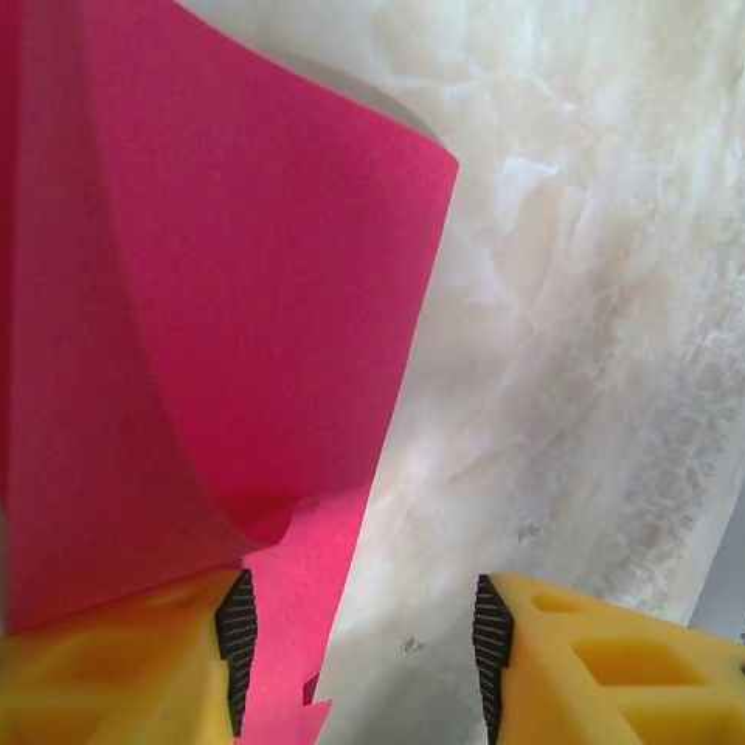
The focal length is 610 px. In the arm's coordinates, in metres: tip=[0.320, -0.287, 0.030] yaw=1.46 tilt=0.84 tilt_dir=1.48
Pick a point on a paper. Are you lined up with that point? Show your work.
Paper: at (183, 311)
Where the gripper would land if it went straight down: (301, 557)
Error right in the picture ≈ -0.016 m
Error up in the picture ≈ 0.046 m
Picture right, in the arm's axes = (cos(yaw), sin(yaw)) = (cos(1.46), sin(1.46)) = (0.111, 0.994)
Picture up, in the arm's axes = (-sin(yaw), cos(yaw)) = (-0.994, 0.111)
Move = error right · picture right + error up · picture up = -0.016 · (0.111, 0.994) + 0.046 · (-0.994, 0.111) = (-0.048, -0.011) m
Goal = tip + move = (0.320, -0.287) + (-0.048, -0.011) = (0.272, -0.298) m
Distance to move = √((-0.048)² + (-0.011)²) = 0.049 m
Lined up (within 0.02 m)? 0.049 ≥ 0.02, so no
